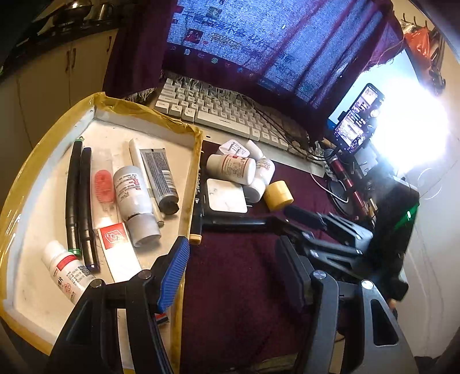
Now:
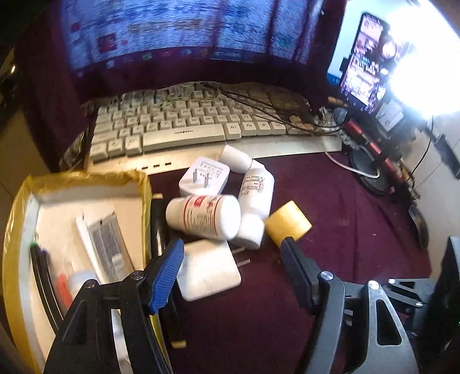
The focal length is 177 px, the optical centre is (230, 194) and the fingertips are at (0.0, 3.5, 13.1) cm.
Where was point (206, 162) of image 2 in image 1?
[236, 143]
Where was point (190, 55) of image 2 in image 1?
[242, 73]
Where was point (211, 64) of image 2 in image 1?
[254, 86]
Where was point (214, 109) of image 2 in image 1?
[246, 116]
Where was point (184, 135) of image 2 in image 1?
[224, 123]
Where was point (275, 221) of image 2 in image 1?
[272, 187]
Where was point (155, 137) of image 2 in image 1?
[206, 116]
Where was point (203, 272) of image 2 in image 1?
[225, 198]
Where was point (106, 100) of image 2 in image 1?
[174, 76]
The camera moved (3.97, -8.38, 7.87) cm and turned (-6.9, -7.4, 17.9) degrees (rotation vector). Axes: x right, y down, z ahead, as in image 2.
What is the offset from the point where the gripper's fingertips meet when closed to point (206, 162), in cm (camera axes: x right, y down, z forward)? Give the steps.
Match in image 1: (236, 143)
Lens distortion: small
With the camera's turn undone = (236, 143) rotated by (6.9, 7.4, -17.9) degrees = (239, 116)
Parallax in y = 116 - 162 = -46 px
Pixels from centre = 116 - 194 = -78 px
Depth = (focal length · move down - pixels from centre · move ahead) / parallax = (177 · (-8.38) - (-78) · 7.87) / (-46) = (-1483.26 - (-613.86)) / (-46) = -869.4 / (-46) = 18.9 cm
Right of the camera = (x - centre x) · depth / focal length = (206 - 230) · 18.9 / 177 = -2.6 cm
Down from the camera = (y - centre y) · depth / focal length = (162 - 194) · 18.9 / 177 = -3.4 cm
Offset = (right, down, depth) - fingertips = (-2.6, -3.4, 18.9) - (0.0, 3.5, 13.1) = (-2.6, -6.9, 5.8) cm
Would the fingertips close on that exact spot? no
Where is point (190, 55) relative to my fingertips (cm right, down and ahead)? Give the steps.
Match in image 1: (242, 73)
Lens distortion: too large to triangulate
Depth ≈ 19.5 cm
Right of the camera ≈ -6.0 cm
Down from the camera ≈ -20.4 cm
Offset = (right, down, depth) - fingertips = (-6.0, -20.4, 19.5) - (0.0, 3.5, 13.1) = (-6.0, -23.9, 6.4) cm
Would the fingertips close on that exact spot? no
